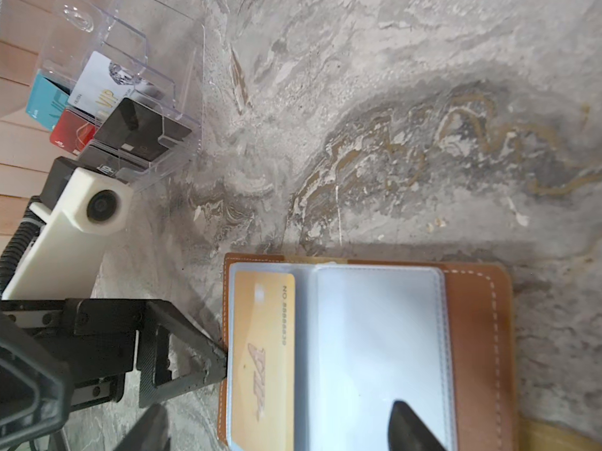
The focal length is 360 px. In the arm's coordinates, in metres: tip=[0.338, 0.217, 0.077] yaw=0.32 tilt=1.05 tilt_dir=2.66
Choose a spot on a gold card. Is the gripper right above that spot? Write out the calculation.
Gold card: pixel (266, 292)
Going straight down, the gripper lands at: (383, 390)
Offset right in the picture ≈ -0.064 m
Offset up in the picture ≈ 0.034 m
Picture right, in the arm's axes = (cos(yaw), sin(yaw)) = (cos(0.32), sin(0.32)) = (0.949, 0.315)
Picture up, in the arm's axes = (-sin(yaw), cos(yaw)) = (-0.315, 0.949)
Move = offset right · picture right + offset up · picture up = -0.064 · (0.949, 0.315) + 0.034 · (-0.315, 0.949) = (-0.071, 0.012) m
Target = tip + move = (0.338, 0.217) + (-0.071, 0.012) = (0.267, 0.229) m
Distance to move = √((-0.071)² + 0.012²) = 0.072 m
Lined up (within 0.02 m)? 0.072 ≥ 0.02, so no
